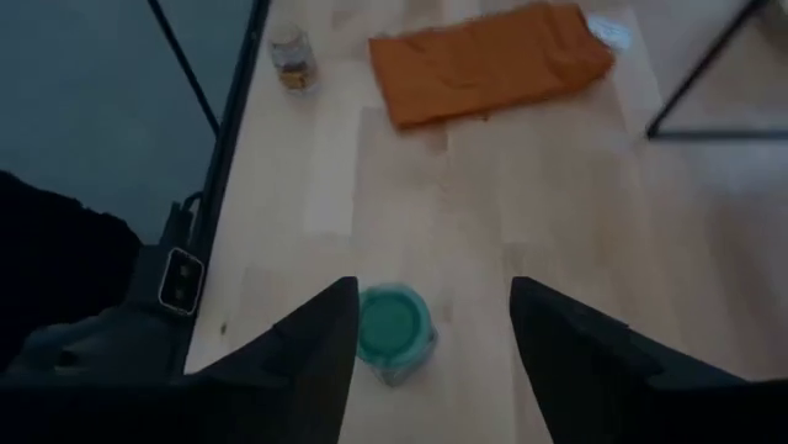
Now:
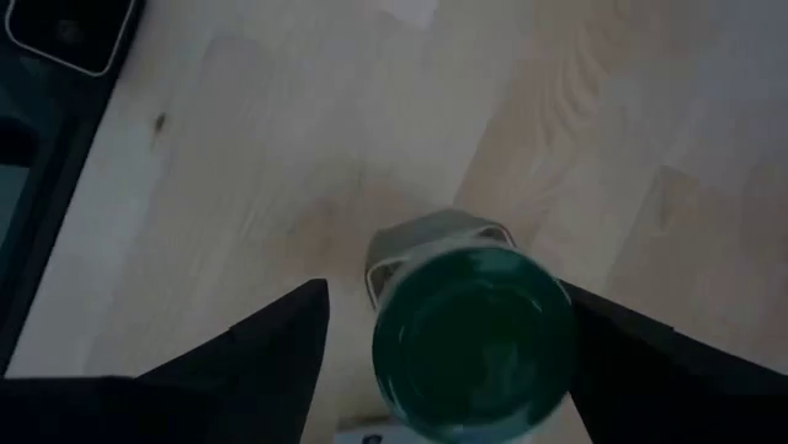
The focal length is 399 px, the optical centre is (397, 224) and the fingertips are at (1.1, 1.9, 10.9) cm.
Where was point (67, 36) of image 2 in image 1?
[178, 296]
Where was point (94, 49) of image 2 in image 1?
[188, 300]
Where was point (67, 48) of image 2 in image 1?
[179, 301]
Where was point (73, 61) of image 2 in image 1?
[182, 307]
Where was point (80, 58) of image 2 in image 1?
[184, 305]
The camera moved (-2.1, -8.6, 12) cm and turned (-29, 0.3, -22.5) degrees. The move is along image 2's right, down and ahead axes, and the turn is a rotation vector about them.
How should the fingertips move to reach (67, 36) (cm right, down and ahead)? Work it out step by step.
Same point in image 1: (178, 296)
Lens distortion: small
Corrected for the turn = (178, 296) rotated by (29, -0.3, 22.5) degrees = (184, -9)
Parallax in x = 184 - 67 = 117 px
Pixels from centre = 184 - 397 = -213 px
Depth = (focal length · move right - pixels from centre · move ahead) / parallax = (399 · (-2.1) - (-213) · 12) / 117 = (-837.9 - (-2556)) / 117 = 1718.1 / 117 = 14.7 cm
Right of the camera ≈ -12.3 cm
Down from the camera ≈ -7.0 cm
Offset = (right, down, depth) - fingertips = (-12.3, -7.0, 14.7) - (1.1, 1.9, 10.9) = (-13.4, -8.9, 3.8) cm
Would the fingertips close on that exact spot? no
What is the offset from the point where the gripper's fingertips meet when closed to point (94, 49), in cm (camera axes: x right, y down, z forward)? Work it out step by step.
Same point in image 1: (188, 300)
Lens distortion: small
Corrected for the turn = (188, 300) rotated by (29, -0.3, 22.5) degrees = (194, 0)
Parallax in x = 194 - 94 = 100 px
Pixels from centre = 194 - 397 = -203 px
Depth = (focal length · move right - pixels from centre · move ahead) / parallax = (399 · (-2.1) - (-203) · 12) / 100 = (-837.9 - (-2436)) / 100 = 1598.1 / 100 = 16.0 cm
Right of the camera ≈ -12.3 cm
Down from the camera ≈ -7.1 cm
Offset = (right, down, depth) - fingertips = (-12.3, -7.1, 16.0) - (1.1, 1.9, 10.9) = (-13.4, -9.0, 5.1) cm
Would the fingertips close on that exact spot? no
